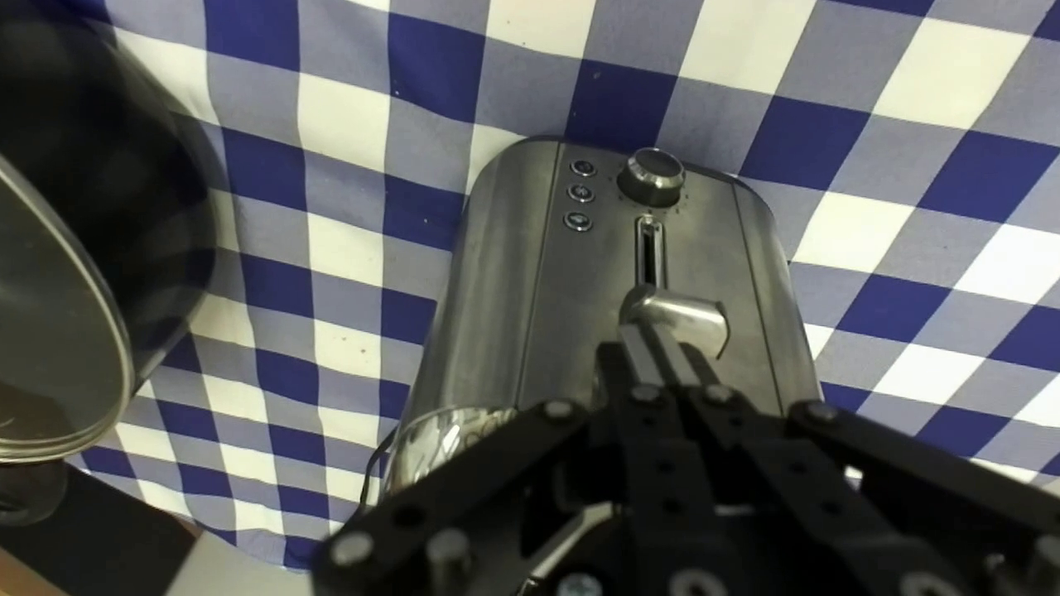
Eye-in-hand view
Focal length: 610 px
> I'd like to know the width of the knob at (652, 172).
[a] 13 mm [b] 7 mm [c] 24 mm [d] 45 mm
c
